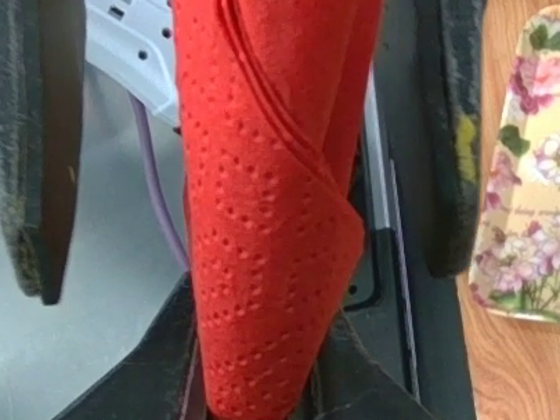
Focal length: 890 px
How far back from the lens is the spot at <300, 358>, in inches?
3.5 in
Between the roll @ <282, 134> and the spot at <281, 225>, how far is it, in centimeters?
0.9 cm
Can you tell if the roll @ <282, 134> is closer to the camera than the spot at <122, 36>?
Yes
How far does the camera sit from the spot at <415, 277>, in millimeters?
565 mm
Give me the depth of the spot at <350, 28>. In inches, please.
3.0 in
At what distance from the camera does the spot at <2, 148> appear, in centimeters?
10.5 cm
